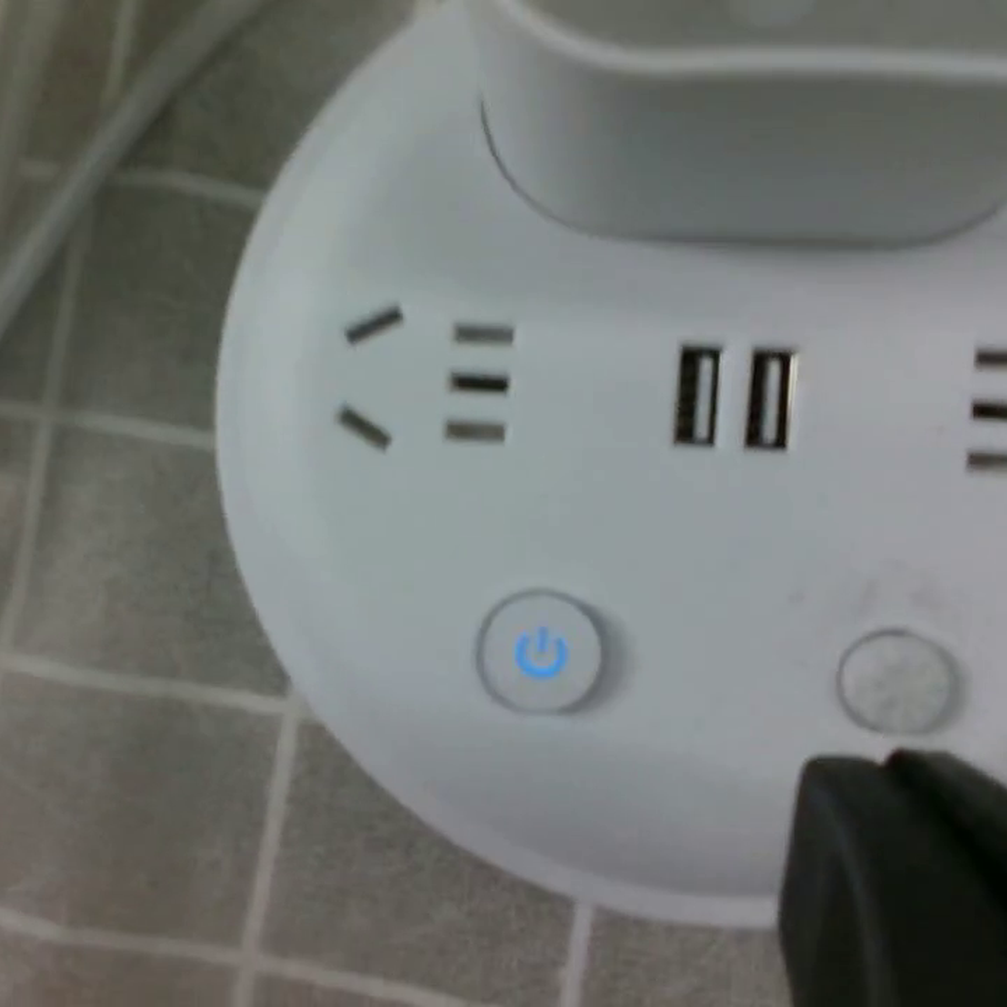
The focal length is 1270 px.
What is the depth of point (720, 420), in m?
0.16
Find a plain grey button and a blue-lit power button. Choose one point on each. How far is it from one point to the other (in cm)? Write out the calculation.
Plain grey button: at (900, 681), depth: about 15.2 cm
Blue-lit power button: at (541, 653), depth: about 15.6 cm
Difference across the image: about 4.2 cm
Depth difference = 15.6 - 15.2 = 0.4 cm
Distance = sqrt(difference across the image^2 + depth difference^2) = sqrt(4.2^2 + 0.4^2) = 4.2 cm
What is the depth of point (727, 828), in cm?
15.4
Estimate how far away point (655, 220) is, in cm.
15.2
